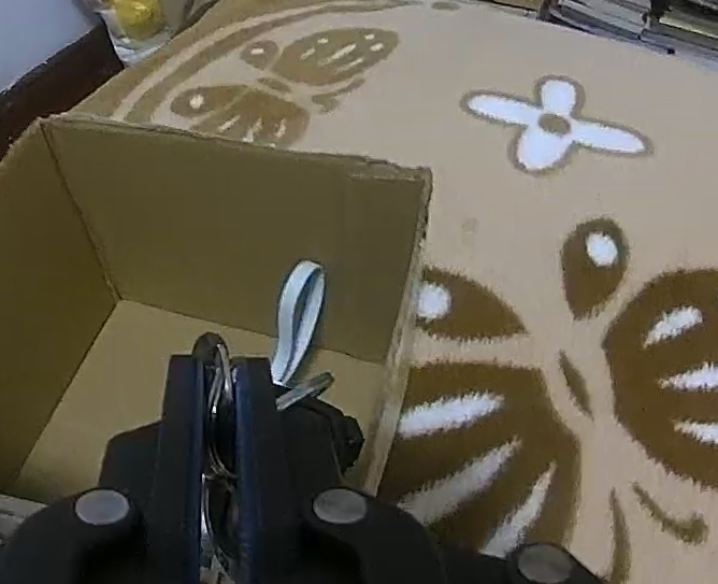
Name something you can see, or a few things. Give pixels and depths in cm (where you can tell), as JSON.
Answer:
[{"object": "tan patterned carpet", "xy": [648, 354], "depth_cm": 27.3}, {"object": "box", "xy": [240, 164], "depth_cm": 20.7}, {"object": "keys", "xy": [218, 429]}]

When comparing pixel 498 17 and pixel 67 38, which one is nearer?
pixel 498 17

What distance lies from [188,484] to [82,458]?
0.18 m

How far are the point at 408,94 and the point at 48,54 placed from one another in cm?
100.9

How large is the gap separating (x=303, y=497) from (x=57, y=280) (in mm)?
191

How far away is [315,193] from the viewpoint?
0.681 ft

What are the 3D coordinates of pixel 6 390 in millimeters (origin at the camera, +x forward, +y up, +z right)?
(223, -41, -130)

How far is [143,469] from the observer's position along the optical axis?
0.09m

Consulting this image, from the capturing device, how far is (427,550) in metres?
0.08

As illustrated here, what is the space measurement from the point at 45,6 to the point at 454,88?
3.297ft

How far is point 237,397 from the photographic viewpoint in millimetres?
111

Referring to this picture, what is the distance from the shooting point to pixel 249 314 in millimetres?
276

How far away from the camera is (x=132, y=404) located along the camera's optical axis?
262mm

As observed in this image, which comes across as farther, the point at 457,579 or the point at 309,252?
the point at 309,252

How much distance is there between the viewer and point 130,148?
0.21m

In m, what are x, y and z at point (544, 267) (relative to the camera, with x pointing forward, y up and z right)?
(0.304, 0.010, 0.088)

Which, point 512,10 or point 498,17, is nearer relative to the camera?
point 498,17

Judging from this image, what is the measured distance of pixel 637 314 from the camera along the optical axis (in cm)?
28.5
